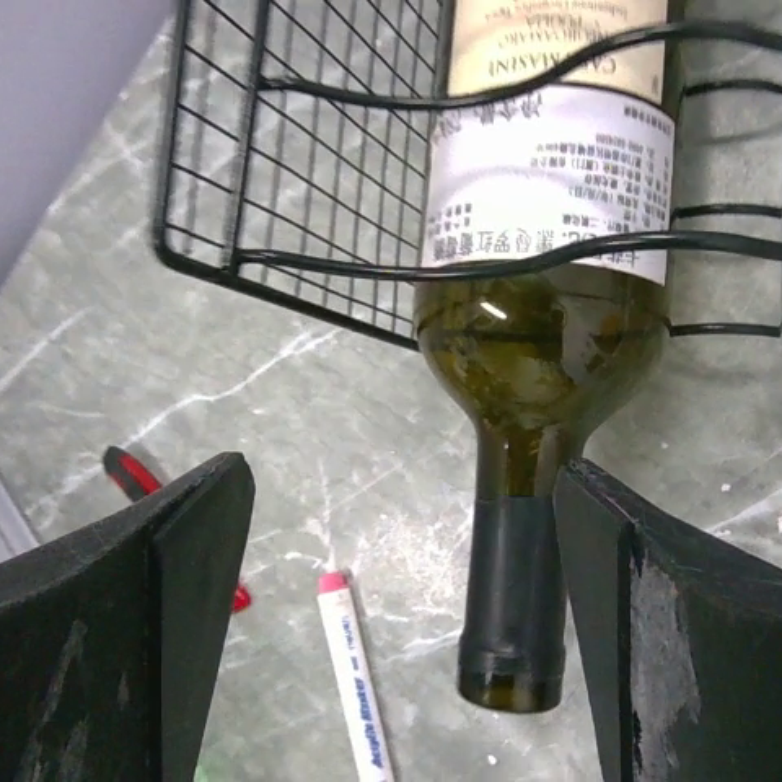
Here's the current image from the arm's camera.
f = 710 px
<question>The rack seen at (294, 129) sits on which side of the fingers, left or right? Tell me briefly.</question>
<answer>Going by the photo, left.</answer>
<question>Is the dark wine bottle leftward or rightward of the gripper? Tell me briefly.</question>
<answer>Should be right.</answer>
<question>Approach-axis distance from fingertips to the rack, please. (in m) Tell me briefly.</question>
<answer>Still 0.214 meters.</answer>
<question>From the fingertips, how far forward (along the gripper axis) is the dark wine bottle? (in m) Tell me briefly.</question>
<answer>0.075 meters or so.</answer>
